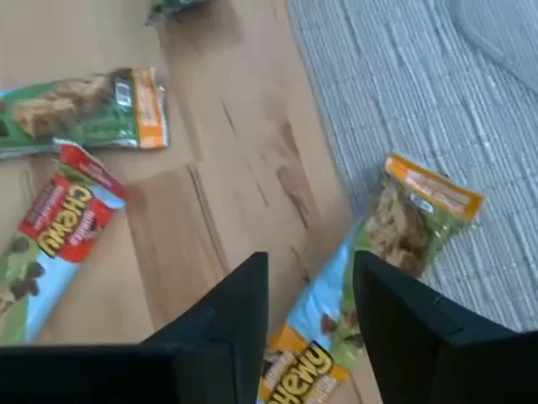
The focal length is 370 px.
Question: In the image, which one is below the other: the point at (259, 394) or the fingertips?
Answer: The point at (259, 394).

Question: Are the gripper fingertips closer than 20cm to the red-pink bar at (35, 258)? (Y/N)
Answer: Y.

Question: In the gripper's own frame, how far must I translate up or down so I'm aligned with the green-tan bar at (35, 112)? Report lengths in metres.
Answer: up 0.036

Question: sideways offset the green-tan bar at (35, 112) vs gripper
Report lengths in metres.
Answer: left 0.122

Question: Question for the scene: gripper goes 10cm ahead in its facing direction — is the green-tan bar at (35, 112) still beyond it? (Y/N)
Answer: N.

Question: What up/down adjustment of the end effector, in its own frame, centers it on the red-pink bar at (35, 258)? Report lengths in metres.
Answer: down 0.023

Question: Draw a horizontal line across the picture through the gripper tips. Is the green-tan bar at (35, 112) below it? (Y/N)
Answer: N.

